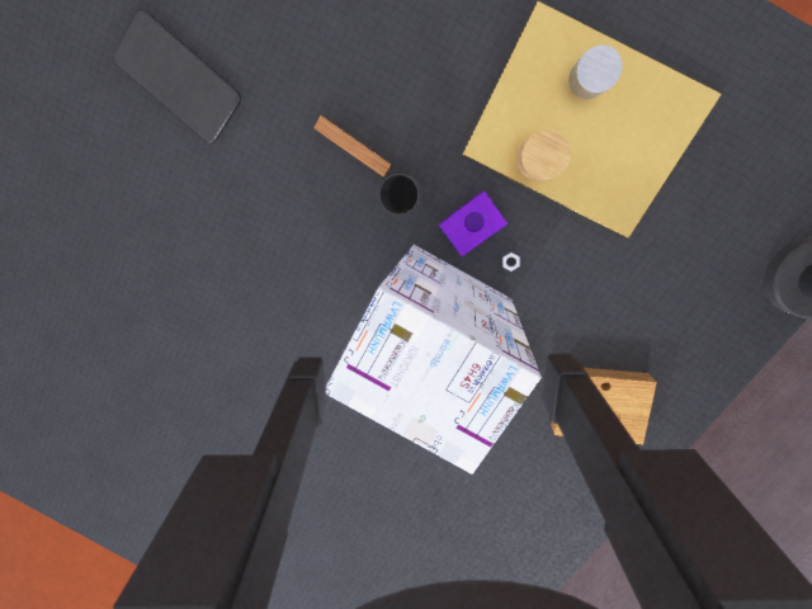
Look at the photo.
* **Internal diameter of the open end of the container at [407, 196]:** 0.041m
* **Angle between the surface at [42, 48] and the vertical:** 90 degrees
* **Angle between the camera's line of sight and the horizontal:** 73 degrees
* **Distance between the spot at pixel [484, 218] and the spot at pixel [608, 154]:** 0.149m
